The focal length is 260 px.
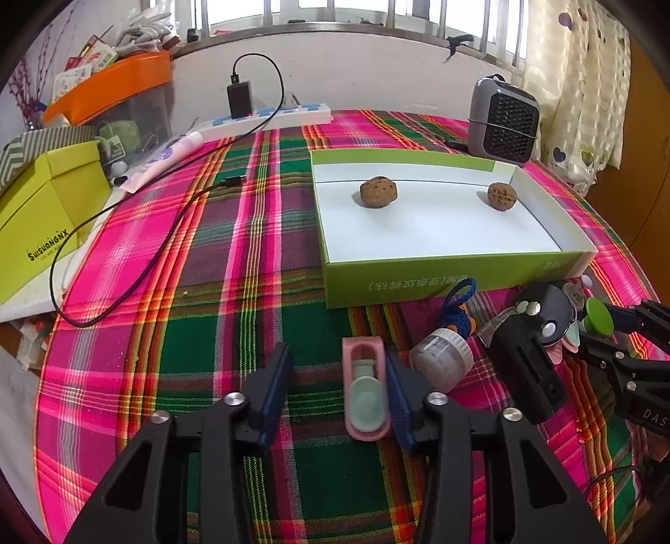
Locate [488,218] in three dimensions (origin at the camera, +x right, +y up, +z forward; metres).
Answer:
(0.143, 0.062, 0.206)

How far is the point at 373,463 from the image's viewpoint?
93 mm

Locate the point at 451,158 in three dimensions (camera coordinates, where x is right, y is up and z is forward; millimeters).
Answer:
(118, 128, 221)

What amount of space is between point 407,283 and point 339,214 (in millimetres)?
92

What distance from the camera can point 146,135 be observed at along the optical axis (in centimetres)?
33.4

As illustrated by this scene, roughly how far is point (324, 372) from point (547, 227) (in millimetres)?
262

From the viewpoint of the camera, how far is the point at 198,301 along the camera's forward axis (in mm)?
147

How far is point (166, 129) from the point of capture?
1.329 feet

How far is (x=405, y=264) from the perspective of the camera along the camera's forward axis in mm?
121

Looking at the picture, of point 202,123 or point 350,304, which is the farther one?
point 202,123

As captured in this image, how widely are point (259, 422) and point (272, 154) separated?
0.306 m

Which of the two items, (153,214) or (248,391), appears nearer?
(248,391)

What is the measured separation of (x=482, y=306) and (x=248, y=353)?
14.3cm

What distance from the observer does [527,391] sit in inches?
3.74

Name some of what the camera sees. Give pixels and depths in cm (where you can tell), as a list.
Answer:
- pale green insert [364, 393]: 10.5 cm
- white-capped jar [441, 359]: 9.8 cm
- shallow green box [452, 280]: 13.6 cm
- blue cord [458, 301]

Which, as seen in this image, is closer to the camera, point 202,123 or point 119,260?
point 119,260

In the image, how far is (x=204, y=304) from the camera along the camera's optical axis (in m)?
0.146

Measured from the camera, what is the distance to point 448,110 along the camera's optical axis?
1.732 ft
